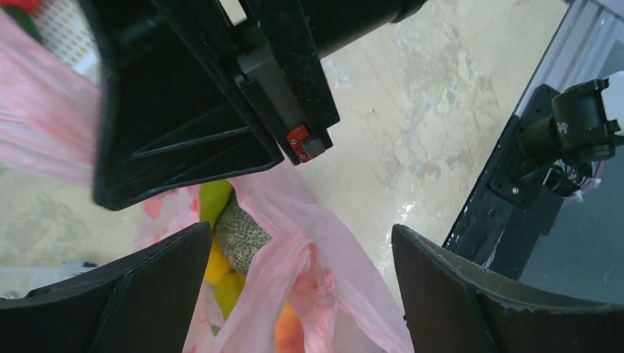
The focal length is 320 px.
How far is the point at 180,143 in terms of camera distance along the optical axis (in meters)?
0.111

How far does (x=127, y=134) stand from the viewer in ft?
0.343

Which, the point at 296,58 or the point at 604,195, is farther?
the point at 604,195

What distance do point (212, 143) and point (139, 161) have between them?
2.7 centimetres

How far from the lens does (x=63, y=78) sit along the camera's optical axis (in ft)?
0.315

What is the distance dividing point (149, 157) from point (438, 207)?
415mm

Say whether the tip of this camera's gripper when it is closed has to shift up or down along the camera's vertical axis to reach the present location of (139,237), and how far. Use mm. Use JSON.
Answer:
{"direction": "down", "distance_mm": 50}

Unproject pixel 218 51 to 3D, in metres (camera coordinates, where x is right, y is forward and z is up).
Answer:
(-0.025, 0.081, 0.033)

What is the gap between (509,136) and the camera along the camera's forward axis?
1.581ft

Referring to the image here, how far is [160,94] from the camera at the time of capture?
9.6cm

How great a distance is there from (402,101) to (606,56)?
0.368m

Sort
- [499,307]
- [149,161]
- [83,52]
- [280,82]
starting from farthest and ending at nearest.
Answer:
[83,52] > [149,161] > [280,82] > [499,307]

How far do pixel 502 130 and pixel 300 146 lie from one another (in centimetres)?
48.0

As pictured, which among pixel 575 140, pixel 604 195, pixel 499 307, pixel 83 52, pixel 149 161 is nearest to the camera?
pixel 499 307

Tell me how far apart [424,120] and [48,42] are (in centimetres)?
54.1

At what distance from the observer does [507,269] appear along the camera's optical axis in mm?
441

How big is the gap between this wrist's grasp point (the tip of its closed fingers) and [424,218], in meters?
0.343

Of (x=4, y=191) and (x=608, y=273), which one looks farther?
(x=608, y=273)

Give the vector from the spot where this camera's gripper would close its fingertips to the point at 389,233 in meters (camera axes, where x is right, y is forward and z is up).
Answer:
(0.109, 0.292, -0.051)

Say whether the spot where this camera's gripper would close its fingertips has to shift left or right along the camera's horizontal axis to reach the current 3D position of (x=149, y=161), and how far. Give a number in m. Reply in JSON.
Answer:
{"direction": "left", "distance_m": 0.056}

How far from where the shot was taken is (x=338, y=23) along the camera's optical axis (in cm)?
8.8

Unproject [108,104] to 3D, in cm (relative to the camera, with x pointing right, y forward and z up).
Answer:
(-6.0, 9.0, 2.2)

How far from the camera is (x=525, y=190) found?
461 millimetres

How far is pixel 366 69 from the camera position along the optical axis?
1.569 ft

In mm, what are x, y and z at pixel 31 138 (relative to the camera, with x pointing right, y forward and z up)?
(-95, 103, 13)

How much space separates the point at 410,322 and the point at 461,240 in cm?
37.5

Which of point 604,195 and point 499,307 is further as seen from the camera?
point 604,195
